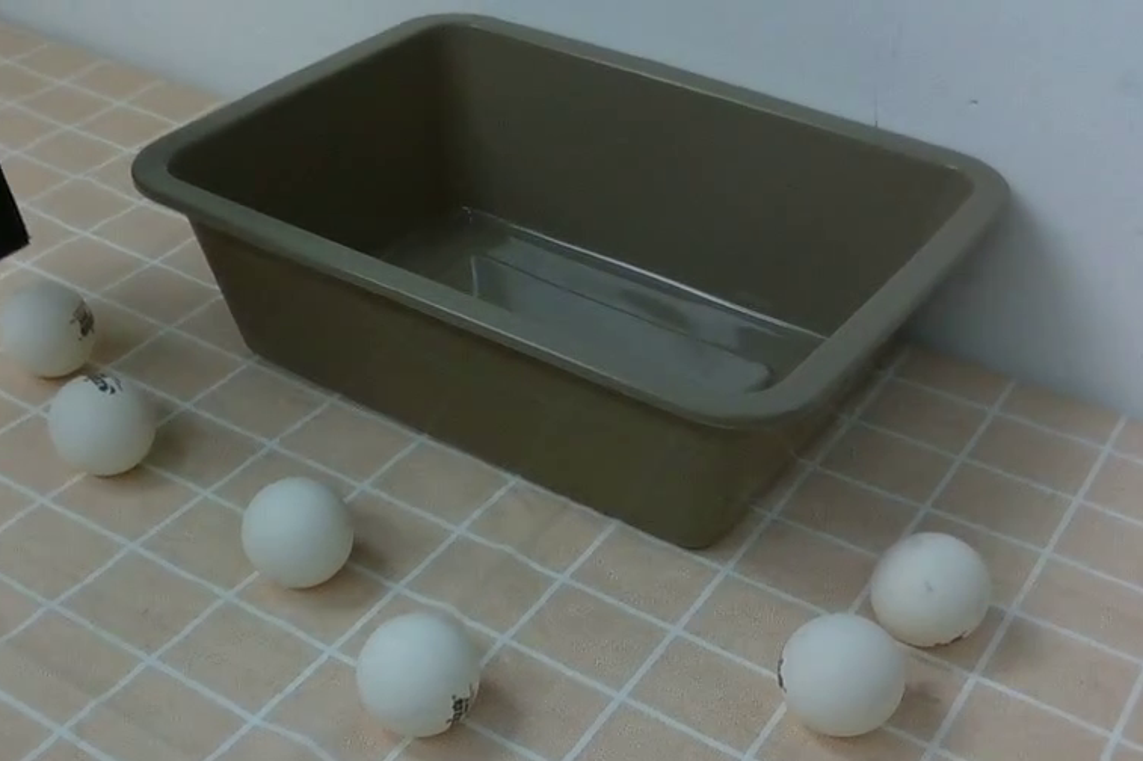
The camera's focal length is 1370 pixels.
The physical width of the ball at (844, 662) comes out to 4 cm.
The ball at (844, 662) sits 43 cm from the camera.
